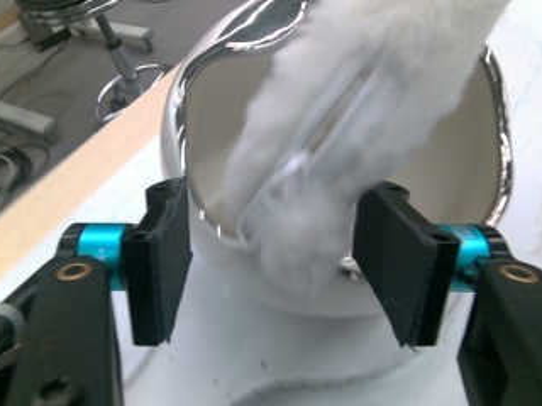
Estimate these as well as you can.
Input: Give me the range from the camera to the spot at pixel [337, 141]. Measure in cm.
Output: Around 7.8 centimetres.
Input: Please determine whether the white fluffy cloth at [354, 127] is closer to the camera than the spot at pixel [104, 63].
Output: yep
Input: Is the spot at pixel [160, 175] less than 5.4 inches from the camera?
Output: nope
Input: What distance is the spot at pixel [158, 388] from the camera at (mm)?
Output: 162 millimetres, roughly.
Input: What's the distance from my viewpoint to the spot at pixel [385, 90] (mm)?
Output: 75 millimetres from the camera.
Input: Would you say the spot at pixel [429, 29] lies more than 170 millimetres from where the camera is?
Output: nope
